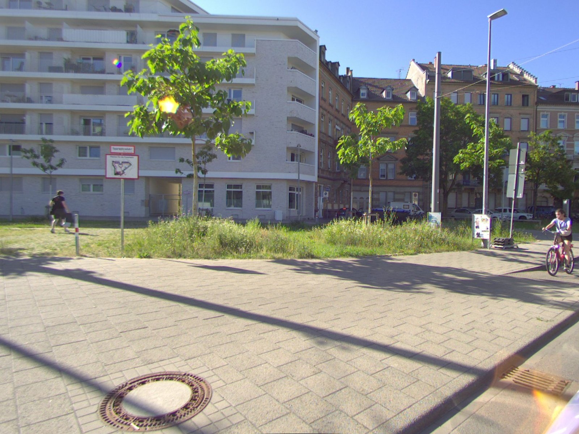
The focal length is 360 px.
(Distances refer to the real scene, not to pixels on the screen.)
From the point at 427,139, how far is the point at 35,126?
1413 inches

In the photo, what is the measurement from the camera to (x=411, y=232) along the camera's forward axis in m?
12.4

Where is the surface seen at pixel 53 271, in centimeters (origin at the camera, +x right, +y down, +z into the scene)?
(-432, 96, 675)

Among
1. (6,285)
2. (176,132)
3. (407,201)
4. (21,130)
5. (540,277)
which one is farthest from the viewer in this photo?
(407,201)

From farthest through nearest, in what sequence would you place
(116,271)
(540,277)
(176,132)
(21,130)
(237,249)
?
(21,130) > (176,132) > (237,249) > (540,277) > (116,271)

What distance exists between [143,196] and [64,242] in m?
24.9

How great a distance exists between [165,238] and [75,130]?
31.5 meters

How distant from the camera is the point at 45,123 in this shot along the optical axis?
119ft

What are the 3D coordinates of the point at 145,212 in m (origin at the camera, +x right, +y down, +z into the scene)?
(-13.78, -0.41, 35.04)

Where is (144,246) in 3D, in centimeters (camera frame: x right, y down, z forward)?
(-391, 75, 984)

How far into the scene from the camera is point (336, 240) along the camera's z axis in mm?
12825

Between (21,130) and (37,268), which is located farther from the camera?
(21,130)

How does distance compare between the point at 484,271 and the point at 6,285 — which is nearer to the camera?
the point at 6,285

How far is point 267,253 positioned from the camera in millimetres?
9310

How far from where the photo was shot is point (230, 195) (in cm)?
3903

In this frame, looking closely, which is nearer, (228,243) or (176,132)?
(228,243)

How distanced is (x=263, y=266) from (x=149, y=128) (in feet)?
20.5

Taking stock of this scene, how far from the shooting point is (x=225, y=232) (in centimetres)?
1014

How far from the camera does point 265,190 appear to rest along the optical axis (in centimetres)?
3488

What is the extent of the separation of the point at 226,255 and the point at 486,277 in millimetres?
5924

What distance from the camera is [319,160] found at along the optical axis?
3831 cm

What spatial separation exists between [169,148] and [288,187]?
11.8m

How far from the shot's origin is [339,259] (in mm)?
8957
